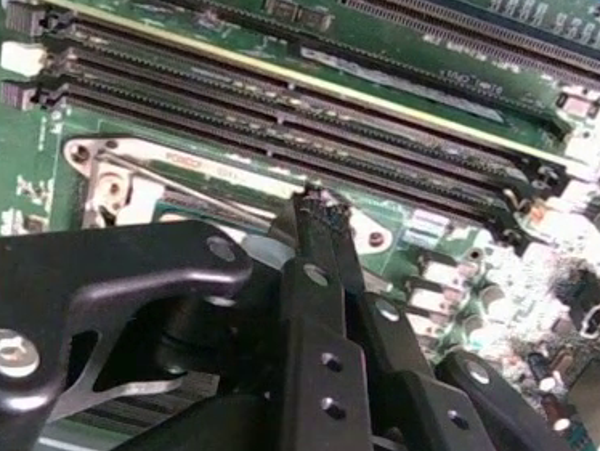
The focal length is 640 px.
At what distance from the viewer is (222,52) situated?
0.142 meters

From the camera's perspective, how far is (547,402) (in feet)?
0.758

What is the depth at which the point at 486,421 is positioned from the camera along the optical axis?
0.108m

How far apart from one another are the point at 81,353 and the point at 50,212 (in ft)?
0.381

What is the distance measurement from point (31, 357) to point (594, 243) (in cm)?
18.1

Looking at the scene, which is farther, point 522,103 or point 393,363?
point 522,103

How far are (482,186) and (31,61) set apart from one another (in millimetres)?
127

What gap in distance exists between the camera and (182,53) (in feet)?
0.557

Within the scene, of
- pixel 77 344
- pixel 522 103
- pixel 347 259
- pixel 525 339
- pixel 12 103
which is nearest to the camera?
pixel 77 344

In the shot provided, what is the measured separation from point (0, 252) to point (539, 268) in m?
0.170

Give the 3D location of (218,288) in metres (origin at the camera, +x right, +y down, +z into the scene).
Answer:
(-0.014, 0.010, 0.105)

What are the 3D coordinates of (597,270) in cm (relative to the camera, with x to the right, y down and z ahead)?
(9.5, 1.5, 20.7)

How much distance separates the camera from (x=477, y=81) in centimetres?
17.9

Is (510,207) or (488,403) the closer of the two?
(488,403)

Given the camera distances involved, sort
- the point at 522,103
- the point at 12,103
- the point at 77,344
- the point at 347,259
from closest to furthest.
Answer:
the point at 77,344 → the point at 347,259 → the point at 12,103 → the point at 522,103

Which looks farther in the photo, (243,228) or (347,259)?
(243,228)

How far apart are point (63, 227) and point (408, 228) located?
10.9 cm

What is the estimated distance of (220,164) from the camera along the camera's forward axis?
18.8 cm

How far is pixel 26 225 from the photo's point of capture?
19.9 cm

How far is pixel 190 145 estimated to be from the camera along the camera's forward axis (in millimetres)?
187

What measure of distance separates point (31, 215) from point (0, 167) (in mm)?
17

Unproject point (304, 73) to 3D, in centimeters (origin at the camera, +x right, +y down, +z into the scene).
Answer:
(0.1, -3.4, 14.6)

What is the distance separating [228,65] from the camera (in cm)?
17.3
